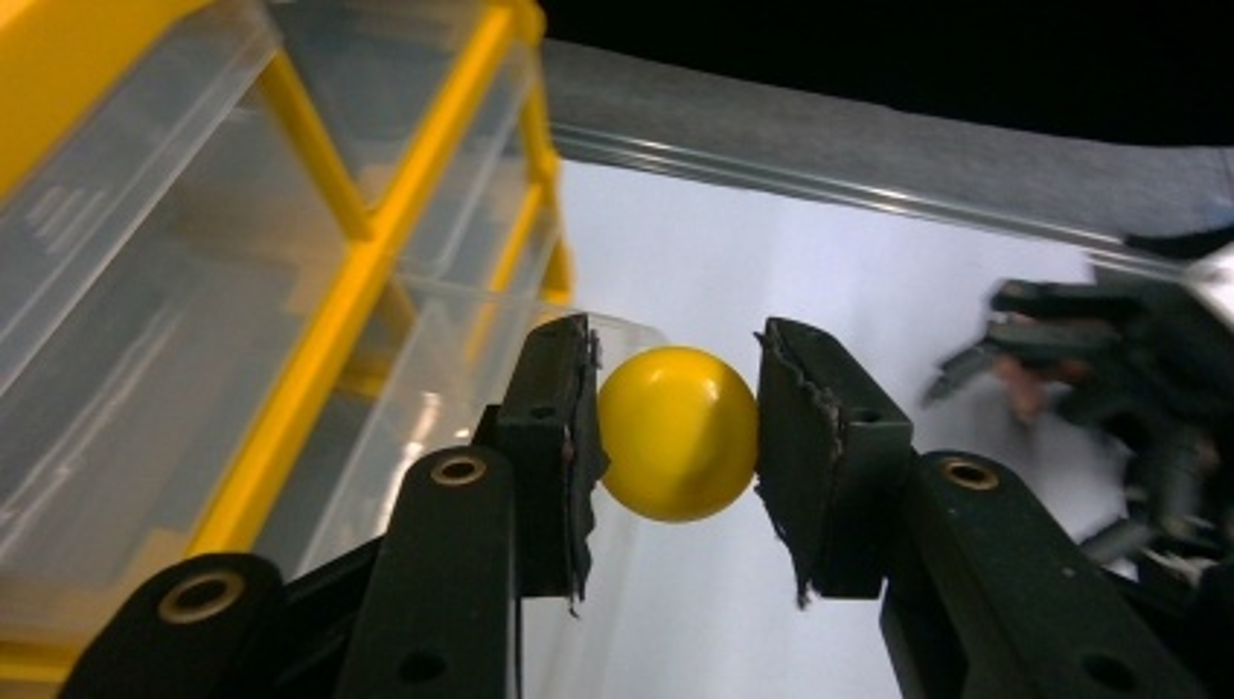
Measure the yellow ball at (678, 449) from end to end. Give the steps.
Actual size ≈ 2.5 cm
Endpoints: (678, 348), (678, 519)
Apparent size = 519 - 348 = 171 px
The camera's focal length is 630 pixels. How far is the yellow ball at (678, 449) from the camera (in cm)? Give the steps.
Depth = focal length · actual size / apparent size = 630 · 2.5 / 171 = 9.2 cm
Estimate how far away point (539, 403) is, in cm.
7.6
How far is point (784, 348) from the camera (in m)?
0.090
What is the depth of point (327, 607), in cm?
6.4
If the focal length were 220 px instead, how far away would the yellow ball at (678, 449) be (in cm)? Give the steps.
Depth = focal length · actual size / apparent size = 220 · 2.5 / 171 = 3.2 cm
